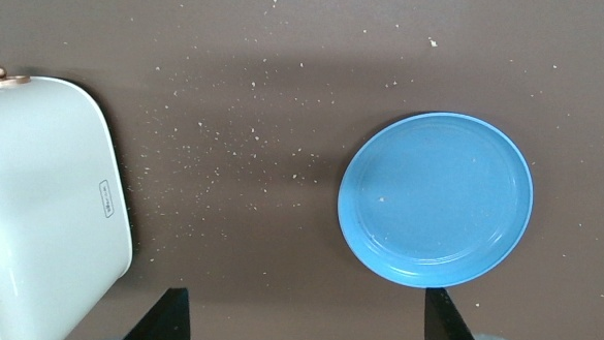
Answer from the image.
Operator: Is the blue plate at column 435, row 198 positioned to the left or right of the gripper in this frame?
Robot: The blue plate at column 435, row 198? right.
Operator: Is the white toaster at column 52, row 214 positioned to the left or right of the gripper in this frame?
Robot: The white toaster at column 52, row 214? left.
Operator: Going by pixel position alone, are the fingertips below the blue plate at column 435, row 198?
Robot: Yes.
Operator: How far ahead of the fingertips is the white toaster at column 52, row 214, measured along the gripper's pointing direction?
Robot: About 15.1 cm along the axis.
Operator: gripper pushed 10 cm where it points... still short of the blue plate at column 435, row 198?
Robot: yes
